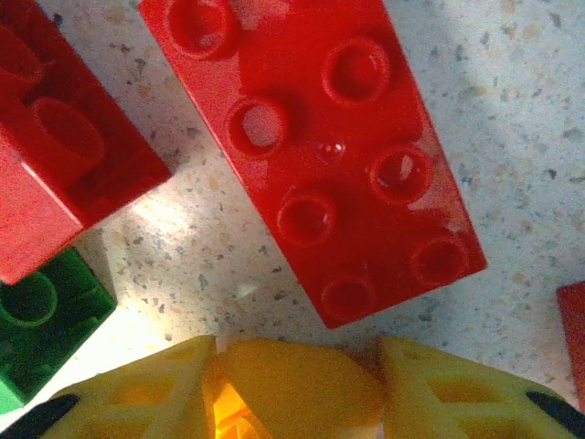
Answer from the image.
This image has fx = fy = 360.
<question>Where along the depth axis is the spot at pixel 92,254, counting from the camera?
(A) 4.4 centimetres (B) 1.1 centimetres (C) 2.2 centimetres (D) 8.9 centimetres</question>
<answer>D</answer>
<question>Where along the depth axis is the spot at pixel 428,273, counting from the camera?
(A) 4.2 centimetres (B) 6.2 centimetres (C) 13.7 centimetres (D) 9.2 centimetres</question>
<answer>B</answer>
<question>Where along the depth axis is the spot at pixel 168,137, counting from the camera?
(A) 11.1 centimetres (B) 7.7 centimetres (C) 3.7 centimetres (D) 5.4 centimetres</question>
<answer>B</answer>
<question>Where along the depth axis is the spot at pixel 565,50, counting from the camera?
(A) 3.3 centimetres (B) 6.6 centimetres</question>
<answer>B</answer>
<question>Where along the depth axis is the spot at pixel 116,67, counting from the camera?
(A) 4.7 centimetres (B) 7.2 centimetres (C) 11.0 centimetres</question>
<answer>B</answer>
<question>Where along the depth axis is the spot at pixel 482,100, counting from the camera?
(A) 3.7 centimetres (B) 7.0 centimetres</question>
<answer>B</answer>
